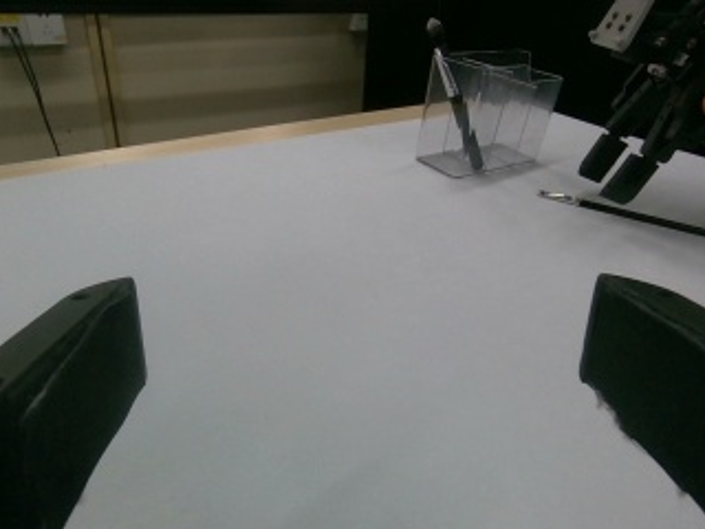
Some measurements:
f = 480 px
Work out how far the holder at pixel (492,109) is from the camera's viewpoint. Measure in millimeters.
The camera sees the holder at pixel (492,109) at a depth of 436 millimeters.
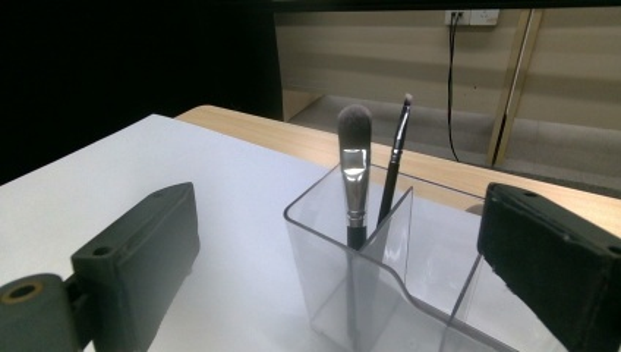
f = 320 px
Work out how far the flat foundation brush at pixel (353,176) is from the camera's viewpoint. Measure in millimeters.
The camera sees the flat foundation brush at pixel (353,176) at a depth of 180 millimeters.
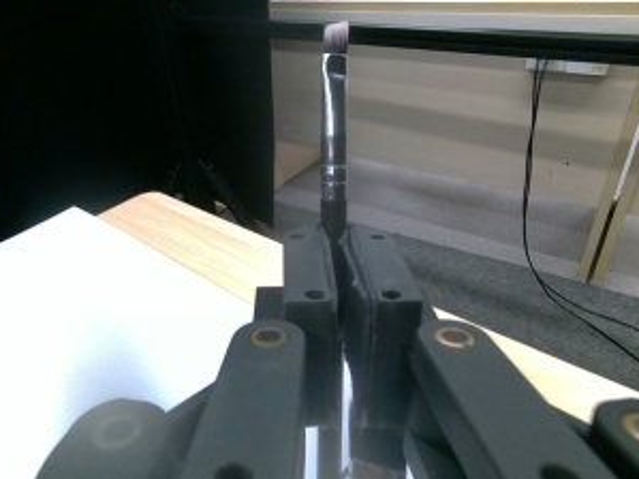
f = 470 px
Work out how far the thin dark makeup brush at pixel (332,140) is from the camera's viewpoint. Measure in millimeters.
The camera sees the thin dark makeup brush at pixel (332,140) at a depth of 137 millimeters.
